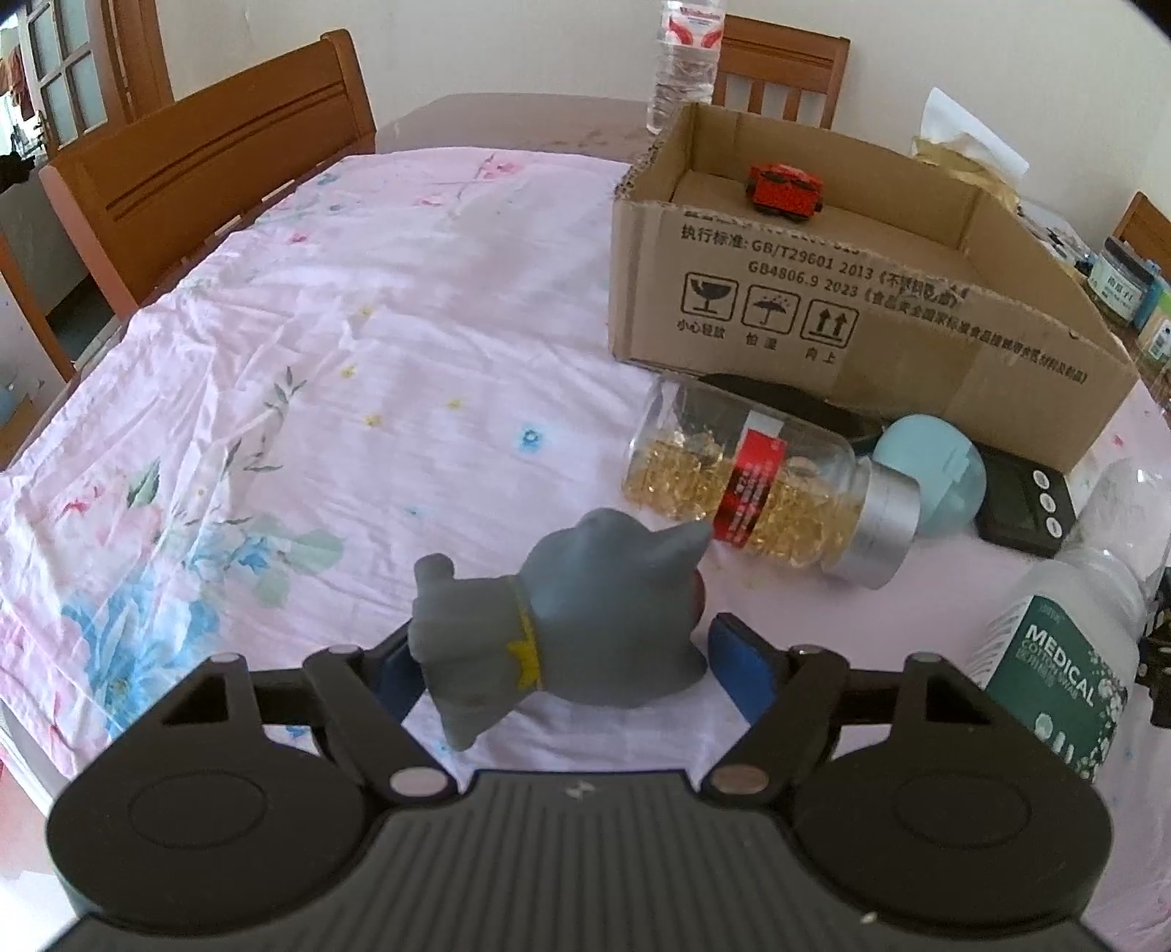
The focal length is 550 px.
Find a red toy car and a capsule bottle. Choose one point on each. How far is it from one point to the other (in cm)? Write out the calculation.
Red toy car: at (783, 189), depth ≈ 29.7 cm
Capsule bottle: at (761, 491), depth ≈ 14.7 cm
Difference in the image plane ≈ 21.3 cm
Depth difference = 29.7 - 14.7 = 15.0 cm
Total distance = √(difference in the image plane² + depth difference²) = √(21.3² + 15.0²) = 26.1 cm
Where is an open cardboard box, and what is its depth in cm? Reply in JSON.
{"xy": [842, 330], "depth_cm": 18.5}
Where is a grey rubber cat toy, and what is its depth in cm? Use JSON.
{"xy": [585, 623], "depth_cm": 12.0}
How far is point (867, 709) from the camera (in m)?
0.08
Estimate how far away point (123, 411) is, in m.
0.21
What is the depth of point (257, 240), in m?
0.31
